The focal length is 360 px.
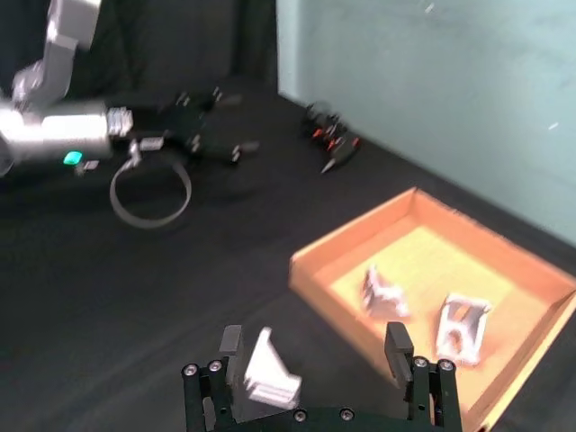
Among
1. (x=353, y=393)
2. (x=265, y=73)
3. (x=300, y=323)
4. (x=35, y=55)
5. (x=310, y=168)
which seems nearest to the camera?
(x=353, y=393)

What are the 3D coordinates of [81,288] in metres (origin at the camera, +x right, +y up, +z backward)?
(-0.201, -0.070, -0.343)

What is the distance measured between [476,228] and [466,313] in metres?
0.12

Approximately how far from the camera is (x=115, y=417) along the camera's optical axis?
0.842ft

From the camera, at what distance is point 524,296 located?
37.1 cm

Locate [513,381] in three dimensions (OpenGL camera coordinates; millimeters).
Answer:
(165, -120, -256)

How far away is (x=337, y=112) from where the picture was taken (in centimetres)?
106.5

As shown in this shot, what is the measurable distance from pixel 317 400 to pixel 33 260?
31.7cm

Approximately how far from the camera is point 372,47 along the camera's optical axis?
887mm

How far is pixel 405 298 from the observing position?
1.172ft

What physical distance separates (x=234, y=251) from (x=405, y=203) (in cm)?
21.9

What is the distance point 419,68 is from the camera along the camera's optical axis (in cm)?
80.7

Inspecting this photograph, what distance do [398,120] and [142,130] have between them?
28.21 inches

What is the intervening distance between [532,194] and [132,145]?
74.4 cm

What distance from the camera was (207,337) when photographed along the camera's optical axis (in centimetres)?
31.2

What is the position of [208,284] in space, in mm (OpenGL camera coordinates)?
(-80, -69, -357)

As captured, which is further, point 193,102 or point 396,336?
point 193,102

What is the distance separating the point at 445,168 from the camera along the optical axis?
845 millimetres

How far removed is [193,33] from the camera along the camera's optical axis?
82.5cm

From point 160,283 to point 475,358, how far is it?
0.30 metres

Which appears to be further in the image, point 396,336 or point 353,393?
point 353,393

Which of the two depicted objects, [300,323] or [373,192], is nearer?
[300,323]

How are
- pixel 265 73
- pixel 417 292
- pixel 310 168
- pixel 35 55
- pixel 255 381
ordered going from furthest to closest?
pixel 265 73
pixel 35 55
pixel 310 168
pixel 417 292
pixel 255 381
